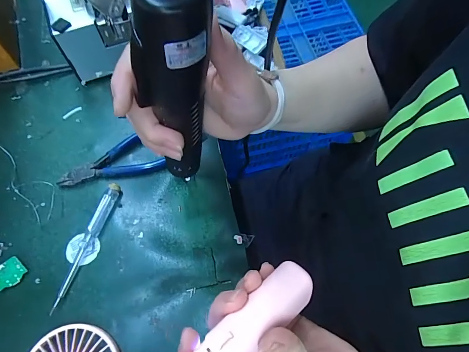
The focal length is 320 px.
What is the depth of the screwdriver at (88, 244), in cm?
32.9
